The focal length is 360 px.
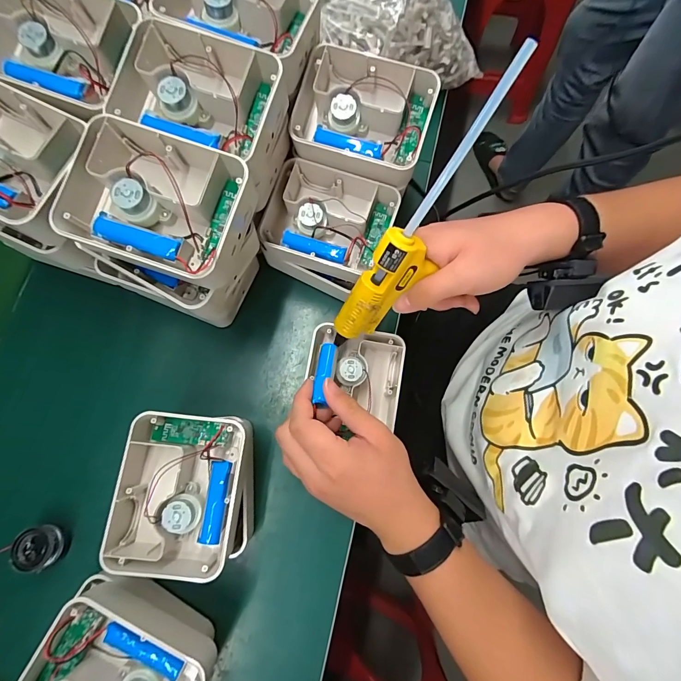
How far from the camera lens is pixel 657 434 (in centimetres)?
21.5

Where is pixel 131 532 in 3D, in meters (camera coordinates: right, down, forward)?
(-0.184, 0.168, 0.314)

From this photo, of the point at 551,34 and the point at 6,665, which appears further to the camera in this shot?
the point at 551,34

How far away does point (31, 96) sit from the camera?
286 millimetres

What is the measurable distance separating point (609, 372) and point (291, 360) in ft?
0.965

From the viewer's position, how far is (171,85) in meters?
0.290

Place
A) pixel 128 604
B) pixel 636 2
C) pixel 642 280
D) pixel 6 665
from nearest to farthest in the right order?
pixel 642 280 < pixel 128 604 < pixel 6 665 < pixel 636 2

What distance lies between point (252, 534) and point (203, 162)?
14.00 inches

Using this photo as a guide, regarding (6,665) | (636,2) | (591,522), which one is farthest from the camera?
(636,2)

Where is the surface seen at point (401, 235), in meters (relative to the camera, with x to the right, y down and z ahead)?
(0.049, -0.084, 0.286)

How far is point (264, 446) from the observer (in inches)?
15.29

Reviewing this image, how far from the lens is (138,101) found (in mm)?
299

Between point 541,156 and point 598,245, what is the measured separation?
39.95 inches

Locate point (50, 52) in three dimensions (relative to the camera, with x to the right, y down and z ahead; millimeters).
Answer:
(-249, -247, 307)

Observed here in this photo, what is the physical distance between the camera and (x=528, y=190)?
4.113 ft

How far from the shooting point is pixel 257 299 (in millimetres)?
430

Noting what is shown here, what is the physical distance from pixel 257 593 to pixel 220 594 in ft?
0.118

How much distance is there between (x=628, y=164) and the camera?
32.06 inches

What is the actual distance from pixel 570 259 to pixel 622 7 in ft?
2.491

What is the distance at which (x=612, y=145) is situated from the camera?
0.765 m

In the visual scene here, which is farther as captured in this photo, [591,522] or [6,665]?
[6,665]

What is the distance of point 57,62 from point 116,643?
487 millimetres
